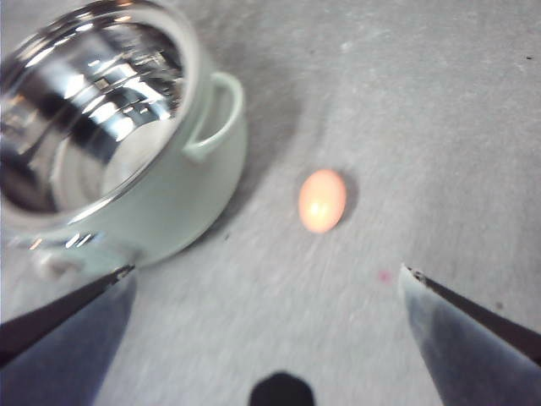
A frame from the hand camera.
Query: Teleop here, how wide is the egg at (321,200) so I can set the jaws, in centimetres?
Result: 4.3 centimeters.
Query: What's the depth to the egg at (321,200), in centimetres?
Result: 33.9 centimeters.
